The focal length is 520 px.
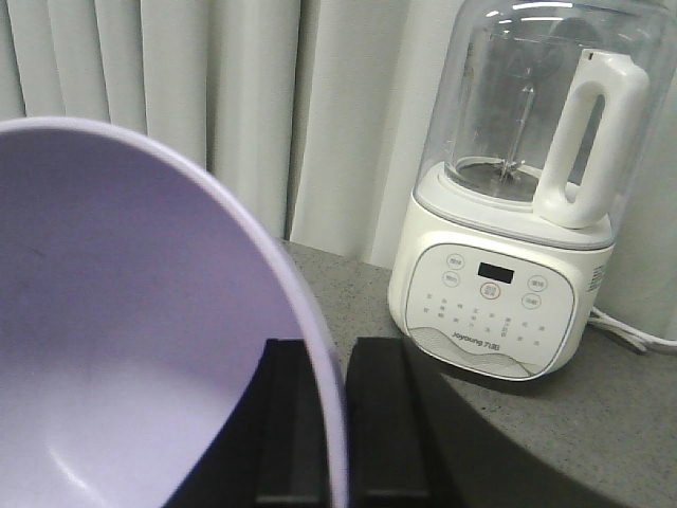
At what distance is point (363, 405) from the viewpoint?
3.67 inches

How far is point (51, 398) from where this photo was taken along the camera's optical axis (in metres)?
0.16

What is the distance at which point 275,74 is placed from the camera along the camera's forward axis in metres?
0.68

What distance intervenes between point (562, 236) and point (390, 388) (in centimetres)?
41.4

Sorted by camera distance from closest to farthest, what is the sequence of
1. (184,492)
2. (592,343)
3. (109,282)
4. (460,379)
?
(184,492) → (109,282) → (460,379) → (592,343)

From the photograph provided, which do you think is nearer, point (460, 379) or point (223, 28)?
point (460, 379)

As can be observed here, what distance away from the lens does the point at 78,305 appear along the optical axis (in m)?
0.16

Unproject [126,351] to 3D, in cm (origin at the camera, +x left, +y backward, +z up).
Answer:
(6.5, -16.0, -3.5)

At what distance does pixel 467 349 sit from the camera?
514mm

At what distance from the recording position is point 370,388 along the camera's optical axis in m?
0.10

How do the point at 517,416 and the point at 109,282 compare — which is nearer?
the point at 109,282

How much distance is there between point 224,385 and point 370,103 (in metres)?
0.56

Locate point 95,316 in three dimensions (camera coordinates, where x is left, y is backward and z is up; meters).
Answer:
(0.074, -0.158, -0.024)

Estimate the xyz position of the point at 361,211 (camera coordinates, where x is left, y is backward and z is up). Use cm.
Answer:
(-2.9, -72.0, 3.6)

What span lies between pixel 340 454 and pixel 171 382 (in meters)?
0.09

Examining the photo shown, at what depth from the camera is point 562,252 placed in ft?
1.51

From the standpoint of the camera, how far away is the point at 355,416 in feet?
0.29

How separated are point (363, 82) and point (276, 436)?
2.014 feet

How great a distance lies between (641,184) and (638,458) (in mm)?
293

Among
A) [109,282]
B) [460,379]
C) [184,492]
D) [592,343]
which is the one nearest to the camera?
[184,492]

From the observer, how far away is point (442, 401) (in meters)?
0.09

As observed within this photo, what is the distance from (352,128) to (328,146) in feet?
0.13
